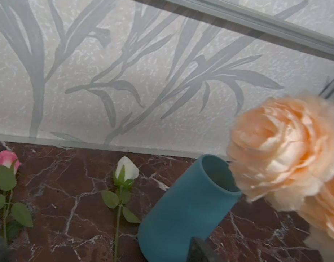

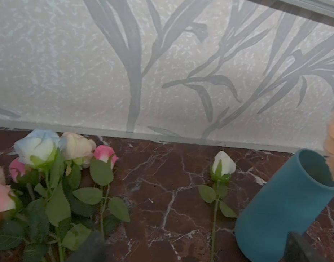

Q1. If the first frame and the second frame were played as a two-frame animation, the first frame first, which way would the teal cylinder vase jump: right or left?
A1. right

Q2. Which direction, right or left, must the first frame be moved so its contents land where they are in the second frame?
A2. right

